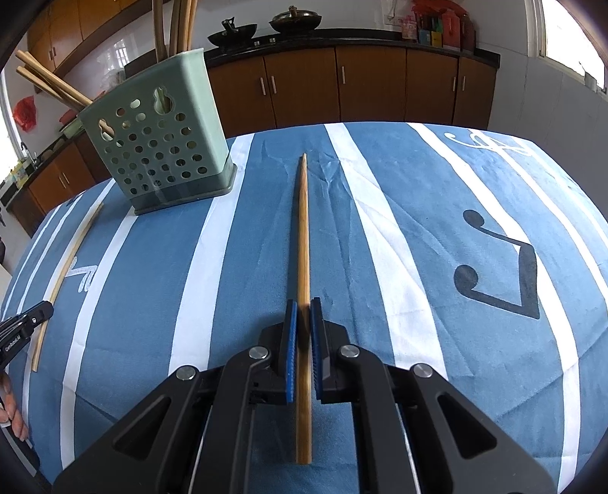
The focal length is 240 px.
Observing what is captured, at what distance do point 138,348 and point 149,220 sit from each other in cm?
14.7

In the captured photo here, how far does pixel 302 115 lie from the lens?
1.23 metres

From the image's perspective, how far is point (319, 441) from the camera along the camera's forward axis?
3.39 inches

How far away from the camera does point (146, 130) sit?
15.8cm

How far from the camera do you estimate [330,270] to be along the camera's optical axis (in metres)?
0.15

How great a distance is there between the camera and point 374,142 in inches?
10.52

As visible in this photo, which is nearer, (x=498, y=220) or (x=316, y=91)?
(x=498, y=220)

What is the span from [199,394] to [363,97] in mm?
1472

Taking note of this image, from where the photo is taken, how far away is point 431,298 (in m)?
0.13

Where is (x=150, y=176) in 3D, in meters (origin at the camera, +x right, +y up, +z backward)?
(-0.158, 0.072, -0.198)

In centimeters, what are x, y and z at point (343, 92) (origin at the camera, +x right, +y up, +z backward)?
(22.7, 87.9, -112.4)

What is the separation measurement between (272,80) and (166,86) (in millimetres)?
1205

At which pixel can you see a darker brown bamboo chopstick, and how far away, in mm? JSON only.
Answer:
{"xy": [303, 236], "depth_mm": 165}

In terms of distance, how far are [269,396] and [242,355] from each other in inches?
0.72

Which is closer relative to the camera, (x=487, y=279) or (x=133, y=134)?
(x=487, y=279)

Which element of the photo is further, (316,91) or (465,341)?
(316,91)

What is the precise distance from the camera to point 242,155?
0.28 metres

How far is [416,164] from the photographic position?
0.23 metres
